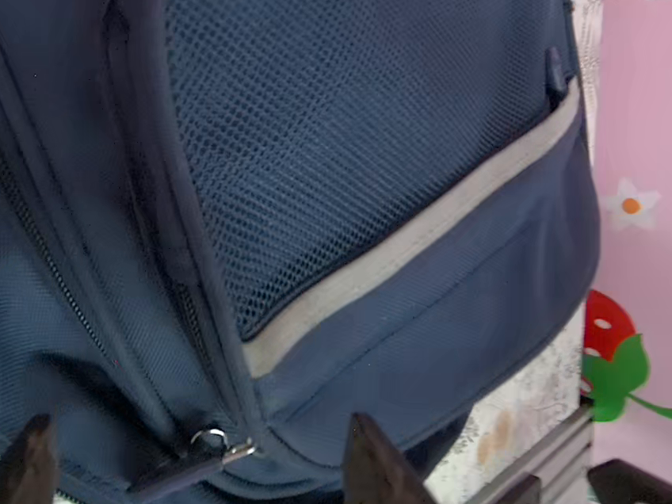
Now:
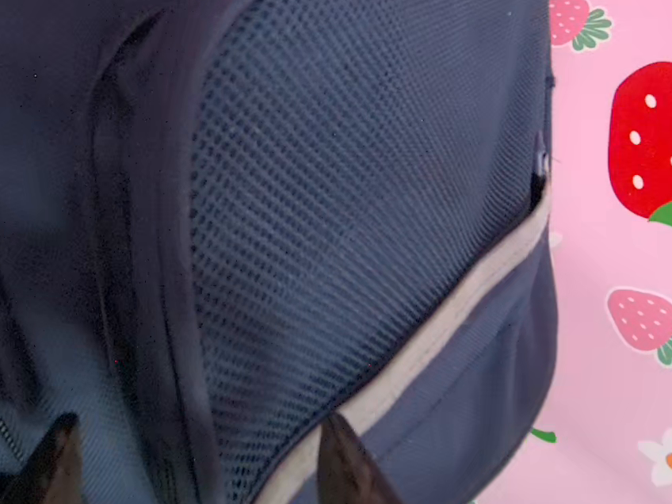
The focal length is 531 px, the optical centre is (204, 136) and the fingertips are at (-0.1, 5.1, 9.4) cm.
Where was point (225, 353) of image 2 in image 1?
[223, 211]
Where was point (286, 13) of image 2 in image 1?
out of view
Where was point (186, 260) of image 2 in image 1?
[174, 130]
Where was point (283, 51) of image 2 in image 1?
out of view
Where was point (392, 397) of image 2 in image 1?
[396, 265]
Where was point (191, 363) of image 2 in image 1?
[195, 222]
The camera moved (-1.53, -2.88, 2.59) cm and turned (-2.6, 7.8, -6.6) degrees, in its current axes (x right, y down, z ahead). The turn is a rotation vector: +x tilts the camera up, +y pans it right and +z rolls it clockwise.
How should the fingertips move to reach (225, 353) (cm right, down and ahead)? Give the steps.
Match in image 1: (223, 211)
Lens distortion: small
Without the rotation = (223, 211) rotated by (2.6, -7.8, 6.6) degrees = (143, 184)
Disparity in y = 184 − 353 = -169 px
Pixels from centre = 184 − 136 = 48 px
Depth = (focal length × move down − pixels from centre × move ahead) / disparity = (531 × (-2.88) − 48 × 2.59) / (-169) = (-1529.28 − 124.32) / (-169) = -1653.6 / (-169) = 9.8 cm
Right of the camera ≈ 0.4 cm
Down from the camera ≈ 3.7 cm
From the fingertips = (right, down, depth) − fingertips = (0.4, 3.7, 9.8) − (-0.1, 5.1, 9.4) = (0.5, -1.4, 0.4) cm
Between the fingers? maybe
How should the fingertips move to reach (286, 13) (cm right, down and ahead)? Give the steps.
Match in image 1: out of view, so can't triangulate
Estimated depth ≈ 9.2 cm
Right of the camera = (x − centre x) × depth / focal length = (286 − 204) × 9.2 / 531 = 1.4 cm
Down from the camera = (y − centre y) × depth / focal length = (13 − 136) × 9.2 / 531 = -2.1 cm
From the fingertips = (right, down, depth) − fingertips = (1.4, -2.1, 9.2) − (-0.1, 5.1, 9.4) = (1.5, -7.2, -0.2) cm
Between the fingers? no
